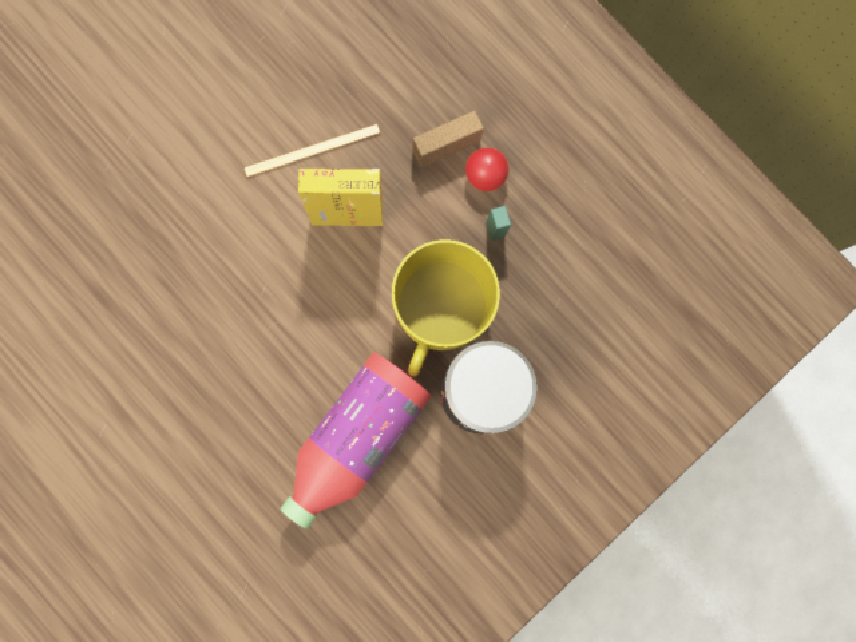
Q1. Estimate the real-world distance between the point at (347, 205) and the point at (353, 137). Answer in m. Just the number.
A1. 0.113

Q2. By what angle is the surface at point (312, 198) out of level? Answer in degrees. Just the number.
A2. 89

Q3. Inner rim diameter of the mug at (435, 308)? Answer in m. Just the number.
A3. 0.087

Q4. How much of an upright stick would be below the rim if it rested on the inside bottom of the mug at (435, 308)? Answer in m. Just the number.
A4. 0.071

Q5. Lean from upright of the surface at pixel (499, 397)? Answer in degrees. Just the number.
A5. 90

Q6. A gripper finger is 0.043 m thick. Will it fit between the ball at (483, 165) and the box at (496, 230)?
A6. No

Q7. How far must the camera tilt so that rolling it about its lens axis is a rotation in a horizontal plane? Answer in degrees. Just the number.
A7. 7

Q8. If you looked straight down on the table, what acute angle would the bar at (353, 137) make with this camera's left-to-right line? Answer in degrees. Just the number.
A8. 19

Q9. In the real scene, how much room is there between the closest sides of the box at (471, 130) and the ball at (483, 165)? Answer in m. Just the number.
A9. 0.012

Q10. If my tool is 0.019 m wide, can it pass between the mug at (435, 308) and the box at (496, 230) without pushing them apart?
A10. Yes

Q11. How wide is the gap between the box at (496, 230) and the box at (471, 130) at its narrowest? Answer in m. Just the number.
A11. 0.073

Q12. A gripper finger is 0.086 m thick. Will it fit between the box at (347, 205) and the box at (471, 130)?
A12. No

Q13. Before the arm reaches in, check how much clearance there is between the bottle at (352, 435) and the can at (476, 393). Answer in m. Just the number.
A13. 0.009

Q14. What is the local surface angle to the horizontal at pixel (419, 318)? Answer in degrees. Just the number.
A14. 0

